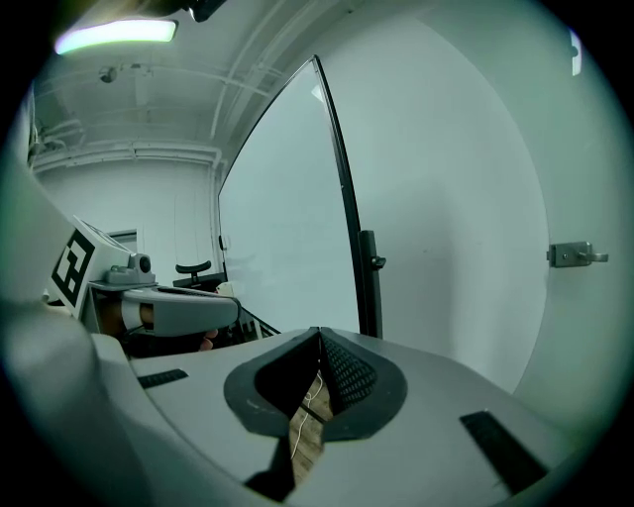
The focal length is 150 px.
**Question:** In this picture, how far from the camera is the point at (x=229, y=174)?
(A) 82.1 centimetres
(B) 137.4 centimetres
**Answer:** A

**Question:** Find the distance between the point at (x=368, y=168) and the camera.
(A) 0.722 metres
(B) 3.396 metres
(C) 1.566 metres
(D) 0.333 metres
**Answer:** A

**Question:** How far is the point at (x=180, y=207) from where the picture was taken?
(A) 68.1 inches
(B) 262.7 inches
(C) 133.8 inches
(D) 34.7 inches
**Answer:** A

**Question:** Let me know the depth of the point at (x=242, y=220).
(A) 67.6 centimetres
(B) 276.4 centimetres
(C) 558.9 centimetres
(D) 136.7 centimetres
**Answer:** A

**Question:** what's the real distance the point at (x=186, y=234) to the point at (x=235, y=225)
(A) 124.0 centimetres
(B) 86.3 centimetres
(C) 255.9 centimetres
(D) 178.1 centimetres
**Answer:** D

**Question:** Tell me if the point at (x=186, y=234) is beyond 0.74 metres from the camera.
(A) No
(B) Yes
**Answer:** B

